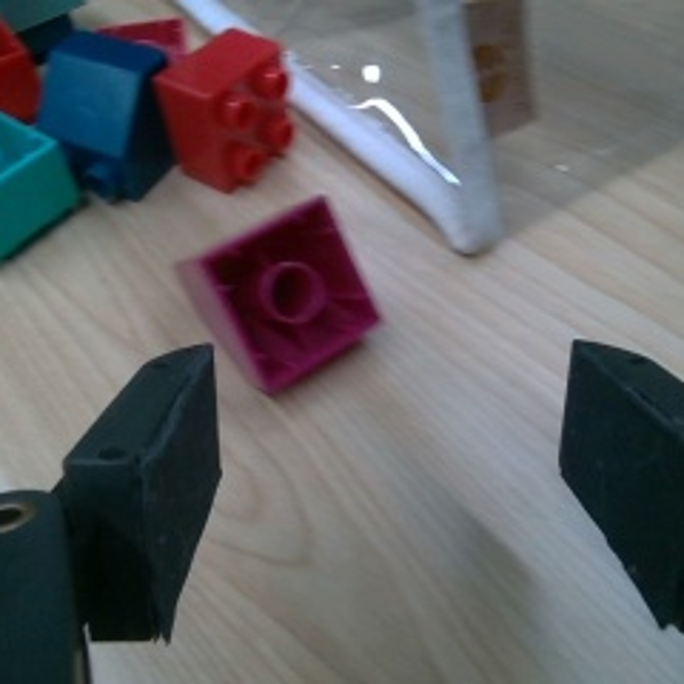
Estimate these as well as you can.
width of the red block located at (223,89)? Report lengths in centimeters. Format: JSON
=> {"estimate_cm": 3.3}
